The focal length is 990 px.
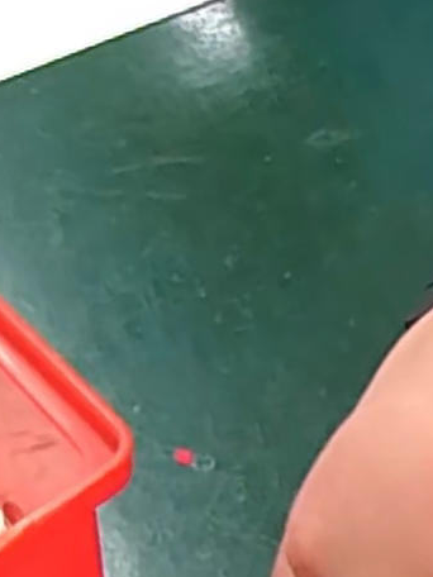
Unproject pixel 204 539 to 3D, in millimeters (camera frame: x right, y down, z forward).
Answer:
(-2, 51, 198)

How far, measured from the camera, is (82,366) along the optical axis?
0.231m

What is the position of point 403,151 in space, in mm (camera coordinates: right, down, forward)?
(54, -39, 287)

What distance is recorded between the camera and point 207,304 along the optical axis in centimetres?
24.4

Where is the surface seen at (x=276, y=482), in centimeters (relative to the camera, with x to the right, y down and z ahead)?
(1.3, 4.1, 20.8)

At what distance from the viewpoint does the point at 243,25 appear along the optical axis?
327 millimetres

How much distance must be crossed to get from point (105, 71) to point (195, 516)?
6.39 inches

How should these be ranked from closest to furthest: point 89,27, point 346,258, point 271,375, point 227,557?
point 227,557, point 271,375, point 346,258, point 89,27

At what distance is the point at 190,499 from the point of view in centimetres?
20.5

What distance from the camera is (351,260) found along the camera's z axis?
0.835 ft

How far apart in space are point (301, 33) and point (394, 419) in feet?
0.800

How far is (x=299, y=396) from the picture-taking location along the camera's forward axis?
225 millimetres

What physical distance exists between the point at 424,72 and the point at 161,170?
9.3 centimetres

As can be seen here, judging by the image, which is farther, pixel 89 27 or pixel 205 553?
pixel 89 27

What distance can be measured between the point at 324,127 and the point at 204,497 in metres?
0.131

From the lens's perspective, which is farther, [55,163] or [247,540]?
[55,163]

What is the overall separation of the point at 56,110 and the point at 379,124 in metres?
0.096

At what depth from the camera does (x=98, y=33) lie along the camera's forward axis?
1.527ft

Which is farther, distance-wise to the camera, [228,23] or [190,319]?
[228,23]

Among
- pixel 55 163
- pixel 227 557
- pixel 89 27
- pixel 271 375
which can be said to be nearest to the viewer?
pixel 227 557

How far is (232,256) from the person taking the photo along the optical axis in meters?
0.255

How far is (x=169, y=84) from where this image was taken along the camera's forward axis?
30.6 centimetres

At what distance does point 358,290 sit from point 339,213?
0.030 metres
